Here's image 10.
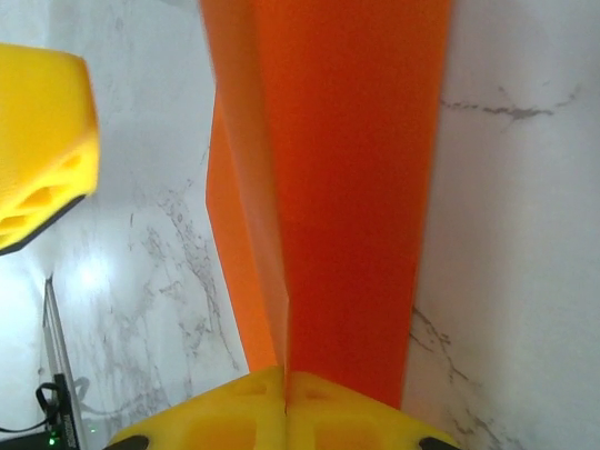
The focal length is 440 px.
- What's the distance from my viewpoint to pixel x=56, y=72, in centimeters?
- 8.1 centimeters.
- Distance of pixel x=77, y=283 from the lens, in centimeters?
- 40.6 centimeters.
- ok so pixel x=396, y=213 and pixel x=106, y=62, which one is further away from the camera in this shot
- Pixel x=106, y=62.
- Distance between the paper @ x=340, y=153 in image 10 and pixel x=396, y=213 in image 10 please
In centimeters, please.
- 1.6 centimeters.
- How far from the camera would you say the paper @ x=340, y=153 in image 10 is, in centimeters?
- 8.4 centimeters.
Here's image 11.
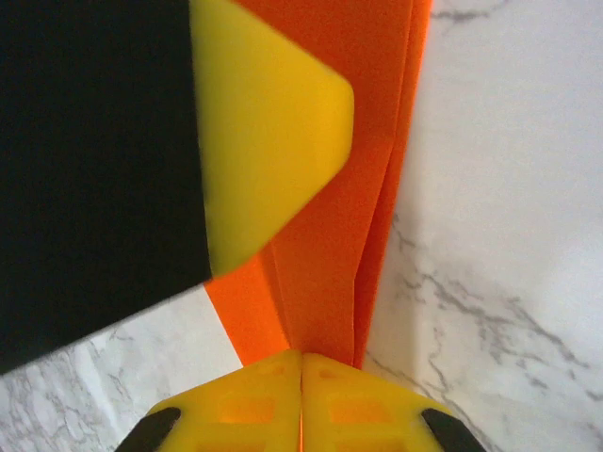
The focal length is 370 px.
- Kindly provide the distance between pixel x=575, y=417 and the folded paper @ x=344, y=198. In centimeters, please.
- 5.6 centimeters.
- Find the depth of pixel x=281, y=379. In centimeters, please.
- 7.5 centimeters.
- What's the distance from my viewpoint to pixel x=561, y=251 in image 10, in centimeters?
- 6.0 centimeters.
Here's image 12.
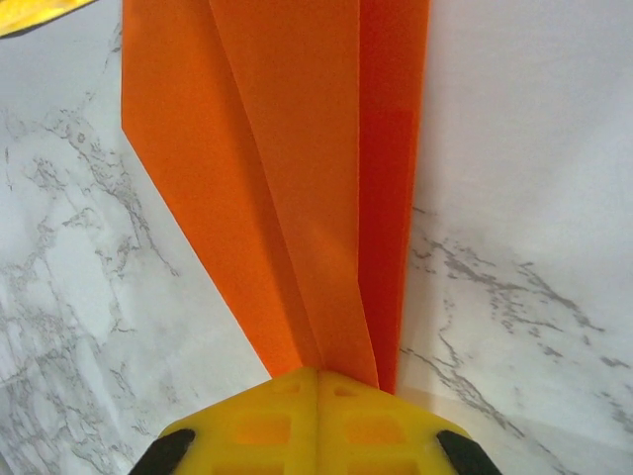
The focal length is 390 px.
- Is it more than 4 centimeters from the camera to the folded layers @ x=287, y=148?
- Yes.
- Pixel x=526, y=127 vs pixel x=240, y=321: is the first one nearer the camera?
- Yes.
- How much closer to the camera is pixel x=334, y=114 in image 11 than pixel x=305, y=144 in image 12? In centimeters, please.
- 2.2 centimeters.
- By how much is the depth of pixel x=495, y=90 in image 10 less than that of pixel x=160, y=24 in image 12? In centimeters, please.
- 4.1 centimeters.
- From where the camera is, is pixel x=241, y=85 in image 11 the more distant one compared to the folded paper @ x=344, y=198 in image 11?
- No.
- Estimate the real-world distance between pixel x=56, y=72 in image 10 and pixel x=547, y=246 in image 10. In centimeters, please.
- 8.9 centimeters.
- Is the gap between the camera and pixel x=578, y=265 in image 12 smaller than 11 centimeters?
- Yes.
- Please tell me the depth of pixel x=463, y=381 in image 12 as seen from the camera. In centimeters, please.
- 7.4 centimeters.
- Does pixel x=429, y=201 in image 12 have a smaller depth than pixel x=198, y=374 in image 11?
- Yes.
